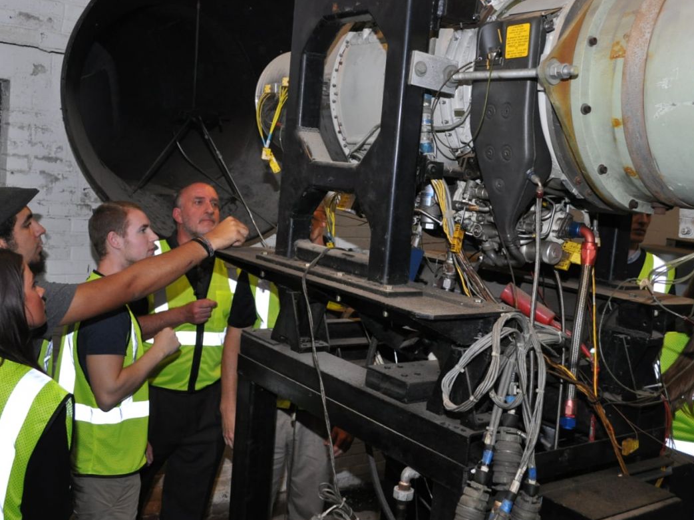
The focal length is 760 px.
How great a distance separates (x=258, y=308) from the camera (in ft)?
10.5

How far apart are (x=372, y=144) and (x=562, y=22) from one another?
1.49 ft

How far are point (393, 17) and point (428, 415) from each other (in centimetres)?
81

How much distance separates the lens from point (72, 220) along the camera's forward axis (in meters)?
3.50

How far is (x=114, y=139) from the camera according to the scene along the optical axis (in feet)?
12.0

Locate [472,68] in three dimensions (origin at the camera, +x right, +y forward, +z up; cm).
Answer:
(27, 160, 41)

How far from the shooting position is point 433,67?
155 centimetres

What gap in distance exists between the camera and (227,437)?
3.18m

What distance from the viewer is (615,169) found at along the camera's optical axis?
1445 mm

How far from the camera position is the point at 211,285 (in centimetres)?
334

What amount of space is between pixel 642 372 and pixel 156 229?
236 centimetres

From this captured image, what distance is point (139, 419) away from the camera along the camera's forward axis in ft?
9.27

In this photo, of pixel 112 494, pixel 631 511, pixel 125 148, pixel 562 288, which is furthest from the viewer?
pixel 125 148

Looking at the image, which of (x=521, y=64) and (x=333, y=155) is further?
(x=333, y=155)

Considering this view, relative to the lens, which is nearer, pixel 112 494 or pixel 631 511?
pixel 631 511

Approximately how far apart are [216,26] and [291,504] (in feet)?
7.20

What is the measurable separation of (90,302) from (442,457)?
1.38 metres

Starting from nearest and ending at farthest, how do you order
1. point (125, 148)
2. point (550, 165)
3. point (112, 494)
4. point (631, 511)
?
point (631, 511), point (550, 165), point (112, 494), point (125, 148)

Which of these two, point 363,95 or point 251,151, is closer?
point 363,95

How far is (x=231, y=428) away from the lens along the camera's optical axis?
3146mm

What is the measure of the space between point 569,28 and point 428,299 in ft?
1.93

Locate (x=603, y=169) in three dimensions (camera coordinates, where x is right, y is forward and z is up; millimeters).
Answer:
(495, 1452, 174)

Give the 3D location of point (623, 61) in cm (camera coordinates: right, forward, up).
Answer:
(50, 135, 36)
